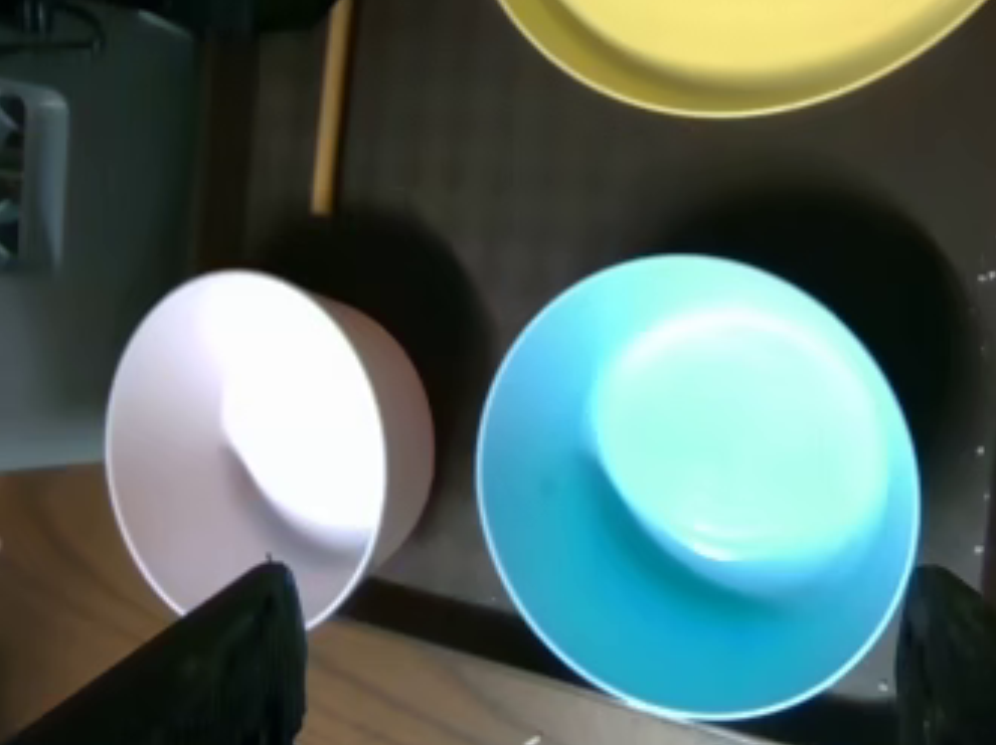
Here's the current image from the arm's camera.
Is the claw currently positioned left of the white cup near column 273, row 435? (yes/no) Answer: no
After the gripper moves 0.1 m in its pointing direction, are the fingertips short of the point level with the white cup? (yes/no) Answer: yes
